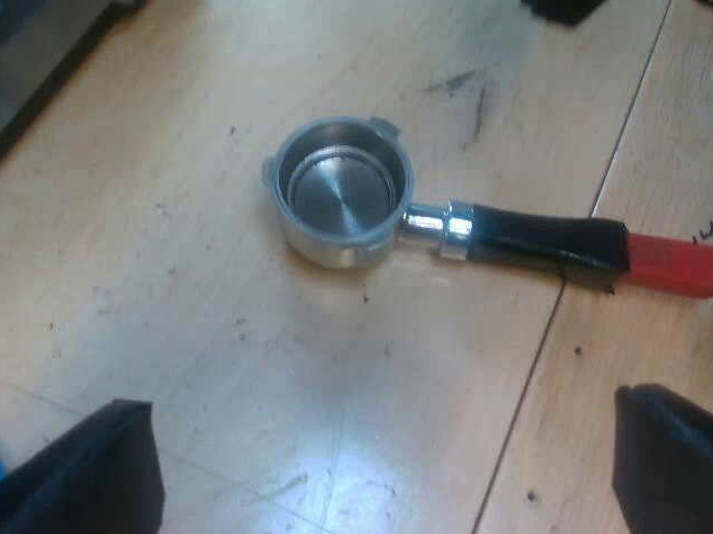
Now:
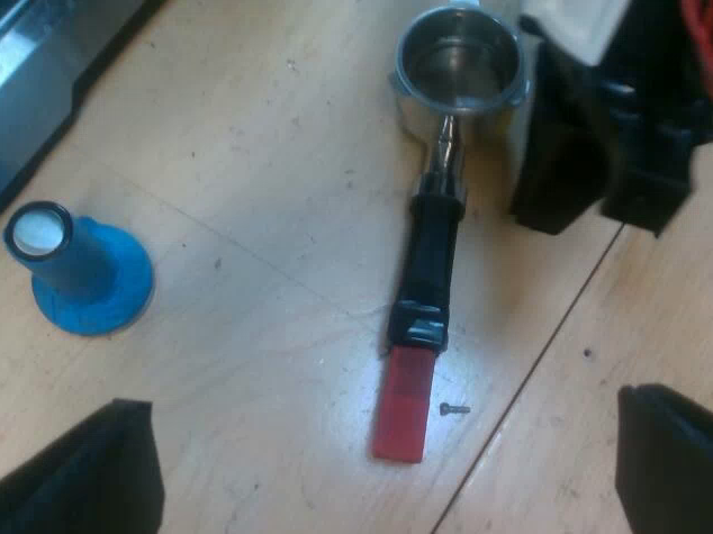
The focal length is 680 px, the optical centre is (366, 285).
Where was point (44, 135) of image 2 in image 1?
out of view
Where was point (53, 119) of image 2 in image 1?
out of view
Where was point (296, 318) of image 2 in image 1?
[193, 510]
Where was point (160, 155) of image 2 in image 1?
[9, 332]
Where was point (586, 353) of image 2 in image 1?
[529, 496]
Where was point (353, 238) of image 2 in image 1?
[253, 400]
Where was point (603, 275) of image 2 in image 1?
[532, 404]
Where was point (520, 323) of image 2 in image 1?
[453, 472]
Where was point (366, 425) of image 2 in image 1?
out of view
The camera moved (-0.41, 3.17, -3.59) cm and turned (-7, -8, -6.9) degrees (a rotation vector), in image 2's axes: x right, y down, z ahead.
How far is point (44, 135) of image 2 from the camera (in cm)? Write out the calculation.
In image 1: out of view, so can't triangulate
Depth by eye ~ 31.4 cm
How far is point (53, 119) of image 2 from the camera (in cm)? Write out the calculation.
In image 1: out of view, so can't triangulate
Depth by eye ~ 31.3 cm
